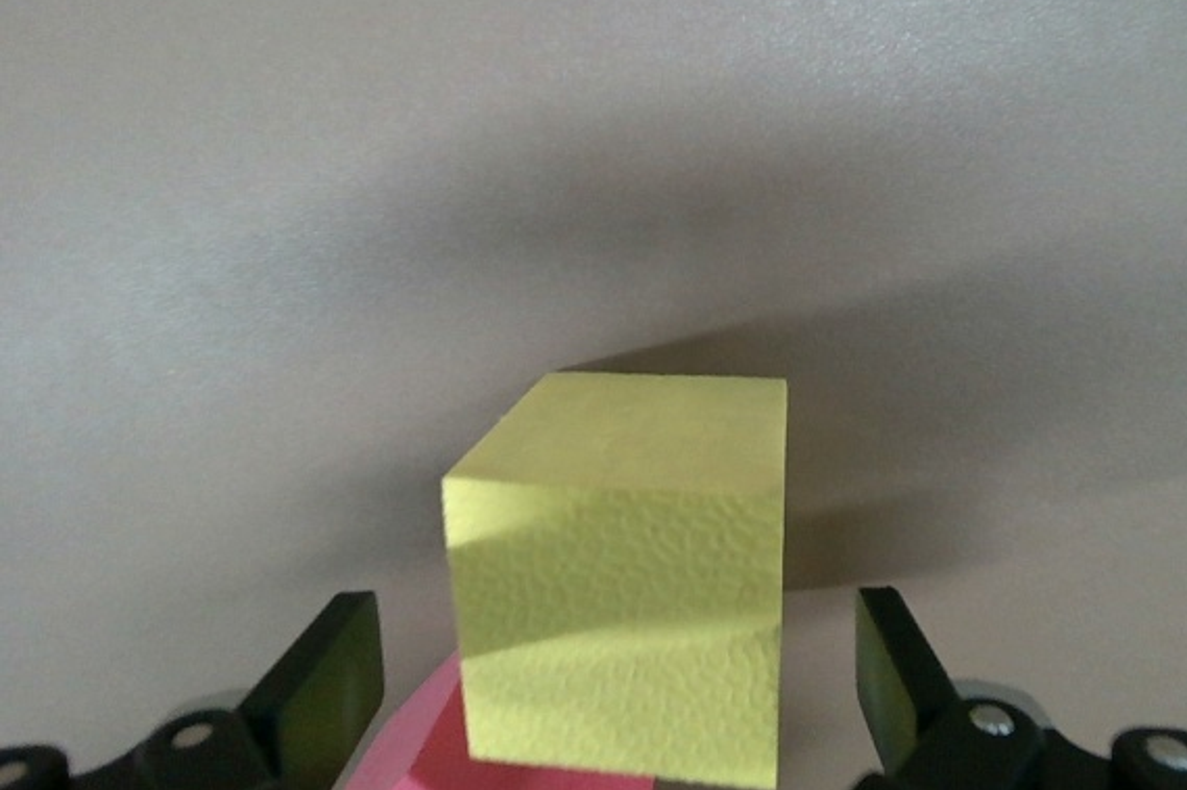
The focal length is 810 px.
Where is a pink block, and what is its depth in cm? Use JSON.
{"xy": [414, 763], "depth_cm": 17.0}
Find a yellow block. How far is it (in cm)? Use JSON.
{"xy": [614, 515], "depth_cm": 13.3}
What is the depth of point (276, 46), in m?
0.19
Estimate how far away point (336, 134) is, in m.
0.20
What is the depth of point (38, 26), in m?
0.20
